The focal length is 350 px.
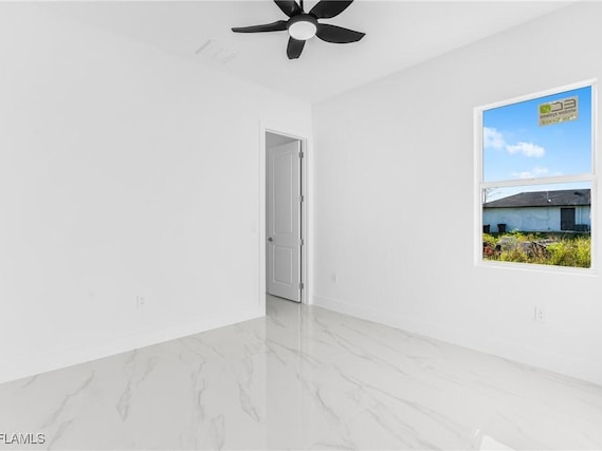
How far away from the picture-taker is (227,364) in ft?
9.24

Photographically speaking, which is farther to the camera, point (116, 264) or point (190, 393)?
point (116, 264)

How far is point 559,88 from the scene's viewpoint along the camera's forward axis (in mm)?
2622

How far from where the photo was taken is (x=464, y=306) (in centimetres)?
320

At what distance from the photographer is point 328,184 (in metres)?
4.54

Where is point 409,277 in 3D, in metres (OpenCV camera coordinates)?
(1.15, 0.54, 3.63)

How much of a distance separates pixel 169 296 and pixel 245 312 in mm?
929

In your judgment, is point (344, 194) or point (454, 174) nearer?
point (454, 174)

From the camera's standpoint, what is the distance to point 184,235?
355cm

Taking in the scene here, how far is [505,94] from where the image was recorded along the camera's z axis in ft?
9.55

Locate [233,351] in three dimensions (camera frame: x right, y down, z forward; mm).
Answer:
(-597, 1115, 3105)

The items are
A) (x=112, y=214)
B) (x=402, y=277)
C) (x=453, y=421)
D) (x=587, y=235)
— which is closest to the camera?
(x=453, y=421)

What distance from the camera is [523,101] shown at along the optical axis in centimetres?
290

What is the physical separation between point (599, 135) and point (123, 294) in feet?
13.1

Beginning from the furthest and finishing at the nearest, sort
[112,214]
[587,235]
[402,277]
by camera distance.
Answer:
[402,277] → [112,214] → [587,235]

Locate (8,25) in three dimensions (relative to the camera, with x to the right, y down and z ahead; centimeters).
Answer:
(-214, -147, 262)

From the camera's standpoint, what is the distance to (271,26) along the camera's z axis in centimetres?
243

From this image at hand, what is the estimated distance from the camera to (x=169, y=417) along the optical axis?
208 centimetres

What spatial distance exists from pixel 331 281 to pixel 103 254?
2.60 m

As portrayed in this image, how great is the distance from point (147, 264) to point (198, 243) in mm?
539

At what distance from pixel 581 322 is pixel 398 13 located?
2711 mm

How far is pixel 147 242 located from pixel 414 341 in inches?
107

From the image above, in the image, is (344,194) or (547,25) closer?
(547,25)
